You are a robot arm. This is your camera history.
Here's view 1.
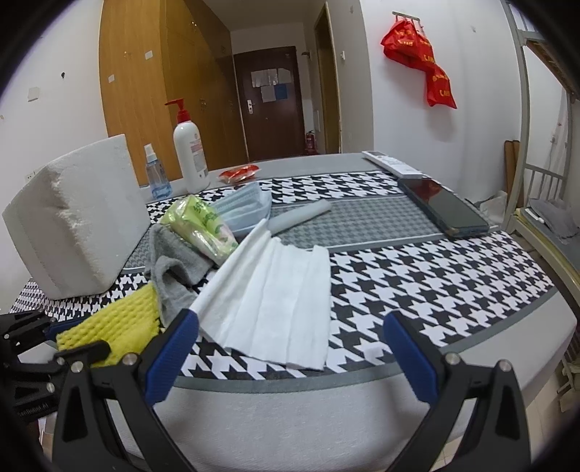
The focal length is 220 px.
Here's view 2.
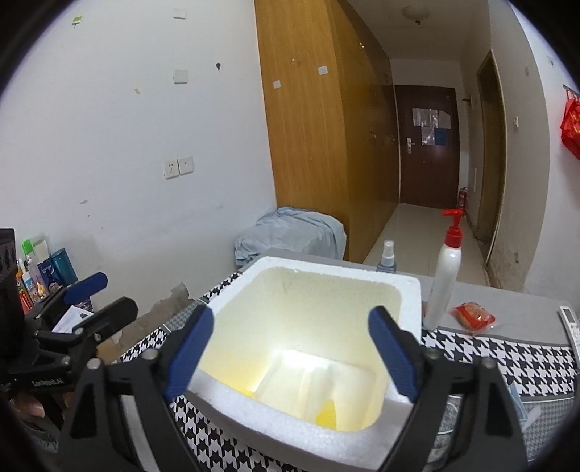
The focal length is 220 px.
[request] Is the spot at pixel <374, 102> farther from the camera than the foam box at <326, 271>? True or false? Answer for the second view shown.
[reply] true
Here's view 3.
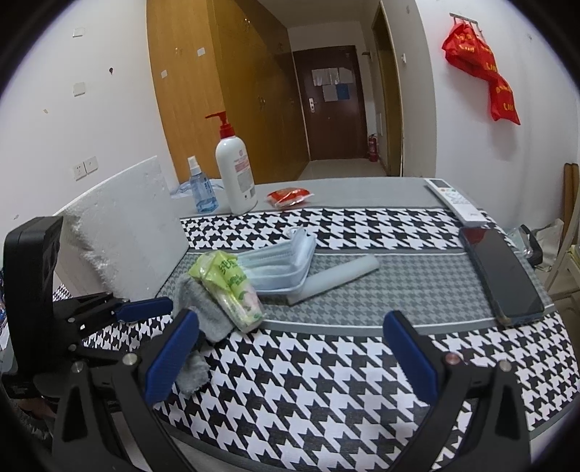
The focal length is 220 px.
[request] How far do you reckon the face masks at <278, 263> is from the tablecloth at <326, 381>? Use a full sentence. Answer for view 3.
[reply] A string stretched from the face masks at <278, 263> to the tablecloth at <326, 381> would measure 11.1 centimeters.
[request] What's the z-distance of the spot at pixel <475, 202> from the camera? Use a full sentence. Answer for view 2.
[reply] The distance from the camera to the spot at pixel <475, 202> is 209.5 centimeters.
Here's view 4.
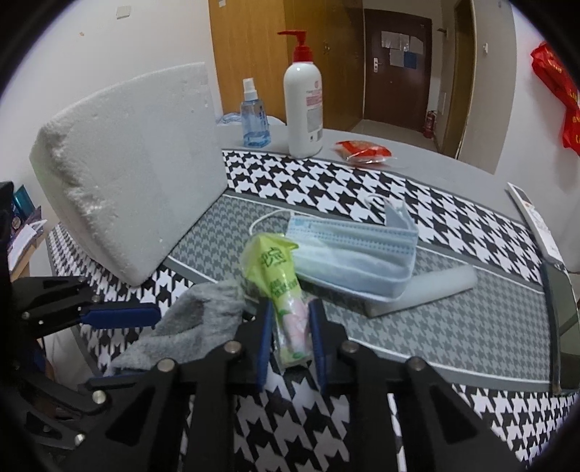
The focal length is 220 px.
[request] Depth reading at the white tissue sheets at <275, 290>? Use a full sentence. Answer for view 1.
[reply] Relative to the camera, the white tissue sheets at <275, 290> sit at a depth of 17.5 centimeters.
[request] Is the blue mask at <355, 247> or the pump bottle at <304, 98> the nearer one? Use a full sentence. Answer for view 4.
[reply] Looking at the blue mask at <355, 247> and the pump bottle at <304, 98>, what sits nearer the lens is the blue mask.
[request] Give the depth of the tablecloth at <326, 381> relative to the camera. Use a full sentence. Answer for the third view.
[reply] The distance from the camera to the tablecloth at <326, 381> comes out to 14.3 centimeters.
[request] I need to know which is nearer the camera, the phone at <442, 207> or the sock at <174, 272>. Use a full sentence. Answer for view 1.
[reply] For the phone at <442, 207> versus the sock at <174, 272>, closer to the camera is the sock.
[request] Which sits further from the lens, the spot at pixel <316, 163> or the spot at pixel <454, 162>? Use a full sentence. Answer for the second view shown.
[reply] When the spot at pixel <454, 162> and the spot at pixel <316, 163> are compared by camera distance, the farther is the spot at pixel <454, 162>.
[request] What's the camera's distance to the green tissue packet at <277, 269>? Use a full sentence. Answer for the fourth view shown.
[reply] The z-distance from the camera to the green tissue packet at <277, 269> is 11.5 centimeters.
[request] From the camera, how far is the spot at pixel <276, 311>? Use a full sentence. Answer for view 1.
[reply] Along the camera's viewing axis, the spot at pixel <276, 311> is 15.8 centimeters out.
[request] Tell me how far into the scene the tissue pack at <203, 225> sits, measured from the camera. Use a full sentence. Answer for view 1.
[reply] Seen from the camera, the tissue pack at <203, 225> lies at a depth of 20.0 centimeters.
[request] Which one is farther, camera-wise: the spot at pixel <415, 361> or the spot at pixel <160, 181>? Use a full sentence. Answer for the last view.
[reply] Between the spot at pixel <415, 361> and the spot at pixel <160, 181>, the more distant from the lens is the spot at pixel <160, 181>.
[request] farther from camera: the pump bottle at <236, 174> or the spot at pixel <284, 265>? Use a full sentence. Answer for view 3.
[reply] Comparing how far the pump bottle at <236, 174> and the spot at pixel <284, 265> are from the camera, the farther is the pump bottle at <236, 174>.
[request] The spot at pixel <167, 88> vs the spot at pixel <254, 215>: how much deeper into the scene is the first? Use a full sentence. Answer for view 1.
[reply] Along the optical axis, the spot at pixel <167, 88> lies beyond the spot at pixel <254, 215> by 78.8 centimeters.
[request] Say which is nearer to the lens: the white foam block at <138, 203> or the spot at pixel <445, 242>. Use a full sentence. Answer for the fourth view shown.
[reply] Weighing the white foam block at <138, 203> against the spot at pixel <445, 242> for camera distance, the nearer is the white foam block at <138, 203>.
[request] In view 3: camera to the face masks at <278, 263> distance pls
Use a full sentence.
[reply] The face masks at <278, 263> are at a depth of 20.4 centimeters.
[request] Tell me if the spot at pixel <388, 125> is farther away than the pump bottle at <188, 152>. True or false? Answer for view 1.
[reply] true
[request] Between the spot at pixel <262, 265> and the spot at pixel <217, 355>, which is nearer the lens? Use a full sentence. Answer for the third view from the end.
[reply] In the comparison between the spot at pixel <217, 355> and the spot at pixel <262, 265>, the closer to the camera is the spot at pixel <217, 355>.
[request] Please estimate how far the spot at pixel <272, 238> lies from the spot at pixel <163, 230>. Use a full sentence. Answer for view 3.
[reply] Between the spot at pixel <272, 238> and the spot at pixel <163, 230>, the distance is 16.0 centimeters.
